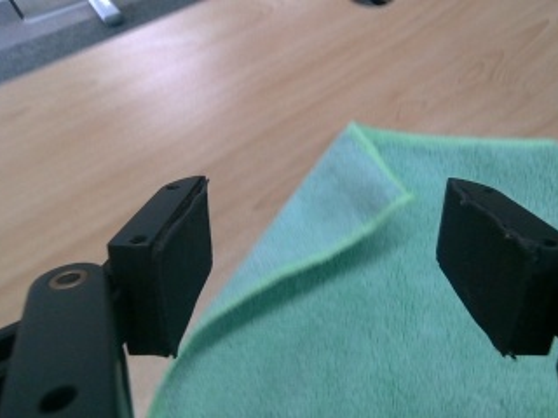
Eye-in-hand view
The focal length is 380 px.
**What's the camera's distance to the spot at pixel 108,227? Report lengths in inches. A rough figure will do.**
approx. 9 inches

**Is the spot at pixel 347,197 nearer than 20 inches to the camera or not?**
yes

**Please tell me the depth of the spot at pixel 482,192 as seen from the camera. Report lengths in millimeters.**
approx. 95 millimeters

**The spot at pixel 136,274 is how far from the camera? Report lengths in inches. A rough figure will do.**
approx. 3 inches

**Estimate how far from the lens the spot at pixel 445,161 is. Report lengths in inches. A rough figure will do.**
approx. 10 inches

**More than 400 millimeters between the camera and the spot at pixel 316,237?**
no

